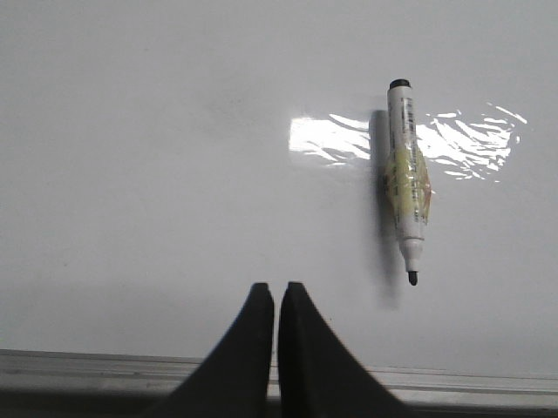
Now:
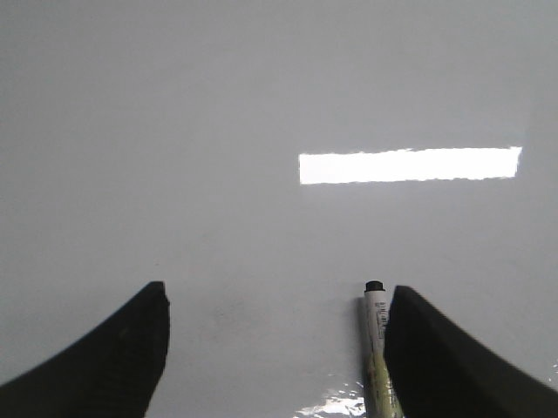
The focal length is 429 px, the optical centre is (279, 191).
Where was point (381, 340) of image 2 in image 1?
[405, 134]
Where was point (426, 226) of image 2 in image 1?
[457, 48]
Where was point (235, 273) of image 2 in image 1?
[238, 71]
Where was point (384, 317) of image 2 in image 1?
[411, 112]
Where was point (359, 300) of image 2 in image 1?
[377, 112]
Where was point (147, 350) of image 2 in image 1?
on the gripper
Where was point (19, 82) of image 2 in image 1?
out of view
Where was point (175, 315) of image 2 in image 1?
[165, 104]
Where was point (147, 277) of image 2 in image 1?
[135, 62]
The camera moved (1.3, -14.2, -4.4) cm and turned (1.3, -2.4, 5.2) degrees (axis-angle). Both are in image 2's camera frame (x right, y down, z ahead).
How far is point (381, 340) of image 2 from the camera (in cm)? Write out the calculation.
Same point in image 1: (405, 134)
Lens distortion: small
With the camera's turn undone = (405, 134) rotated by (-1.3, 2.4, -5.2) degrees = (419, 131)
Disparity in y = 131 - 340 = -209 px
Pixels from centre = 131 - 191 = -60 px
Depth = (focal length * move down - pixels from centre * move ahead) / disparity = (429 * (-14.2) - (-60) * (-4.4)) / (-209) = (-6091.8 - 264) / (-209) = -6355.8 / (-209) = 30.4 cm
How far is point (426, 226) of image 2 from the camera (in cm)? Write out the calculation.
Same point in image 1: (457, 48)
Lens distortion: small
With the camera's turn undone = (457, 48) rotated by (-1.3, 2.4, -5.2) degrees = (463, 40)
Disparity in y = 40 - 226 = -186 px
Pixels from centre = 40 - 191 = -151 px
Depth = (focal length * move down - pixels from centre * move ahead) / disparity = (429 * (-14.2) - (-151) * (-4.4)) / (-186) = (-6091.8 - 664.4) / (-186) = -6756.2 / (-186) = 36.3 cm
